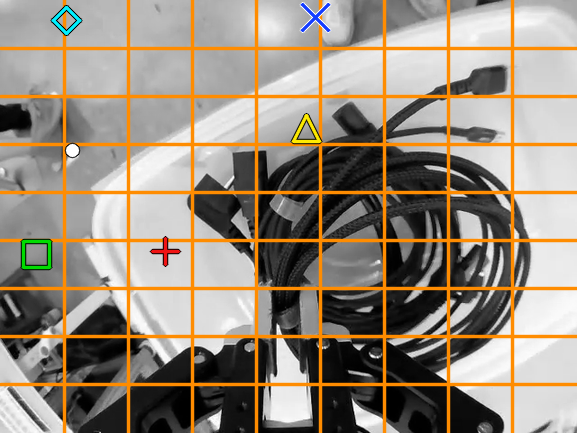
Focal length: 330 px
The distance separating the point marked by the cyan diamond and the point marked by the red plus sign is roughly 1555 mm.
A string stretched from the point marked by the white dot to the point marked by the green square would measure 652 mm.
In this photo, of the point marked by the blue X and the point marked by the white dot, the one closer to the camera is the point marked by the blue X.
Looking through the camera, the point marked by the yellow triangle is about 232 mm away.
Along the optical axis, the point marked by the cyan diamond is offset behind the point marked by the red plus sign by 814 mm.
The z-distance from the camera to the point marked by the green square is 1373 mm.
